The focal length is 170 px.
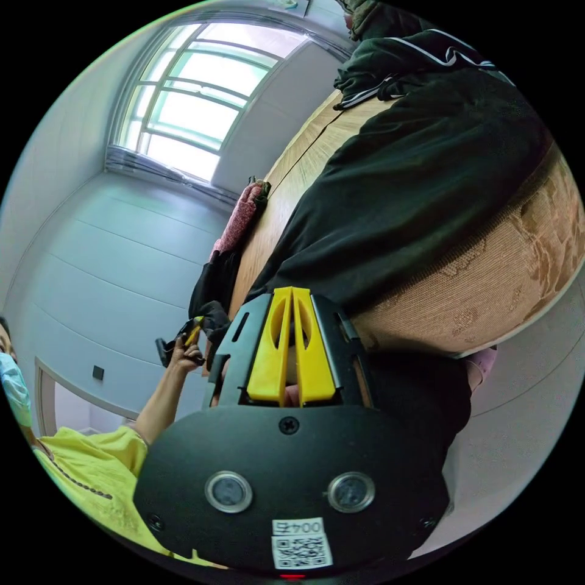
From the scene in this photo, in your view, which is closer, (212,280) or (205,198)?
(212,280)

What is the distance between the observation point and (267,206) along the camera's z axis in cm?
70.8

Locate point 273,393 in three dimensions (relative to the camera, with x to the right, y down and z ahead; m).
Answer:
(-0.008, 0.036, 0.059)

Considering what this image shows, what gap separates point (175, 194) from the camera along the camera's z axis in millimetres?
1794

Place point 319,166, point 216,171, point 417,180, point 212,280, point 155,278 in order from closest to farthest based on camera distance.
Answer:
point 417,180 < point 319,166 < point 212,280 < point 155,278 < point 216,171

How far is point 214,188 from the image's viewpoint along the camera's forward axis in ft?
6.189

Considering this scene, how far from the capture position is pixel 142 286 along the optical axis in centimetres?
119.6

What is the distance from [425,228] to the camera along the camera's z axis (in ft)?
0.342

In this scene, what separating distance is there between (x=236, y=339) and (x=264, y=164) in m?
2.343

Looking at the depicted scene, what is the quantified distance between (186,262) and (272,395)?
6.298 ft

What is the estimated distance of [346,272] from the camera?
6.54 inches

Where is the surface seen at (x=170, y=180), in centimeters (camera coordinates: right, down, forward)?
(-170.6, -162.9, 164.2)

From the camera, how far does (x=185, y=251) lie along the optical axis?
63.16 inches

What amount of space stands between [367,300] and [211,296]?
71.3 centimetres

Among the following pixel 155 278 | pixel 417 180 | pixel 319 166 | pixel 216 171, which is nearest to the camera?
pixel 417 180

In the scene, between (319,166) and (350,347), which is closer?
(350,347)

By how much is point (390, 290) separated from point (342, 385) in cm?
10.7

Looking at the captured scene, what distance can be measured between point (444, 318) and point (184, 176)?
2799mm

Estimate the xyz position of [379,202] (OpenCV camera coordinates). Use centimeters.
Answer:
(8.7, -9.8, 14.6)

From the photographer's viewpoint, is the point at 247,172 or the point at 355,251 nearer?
the point at 355,251

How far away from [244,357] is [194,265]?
188.1 centimetres

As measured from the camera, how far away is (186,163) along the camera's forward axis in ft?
5.383

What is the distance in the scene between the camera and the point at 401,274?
120 mm
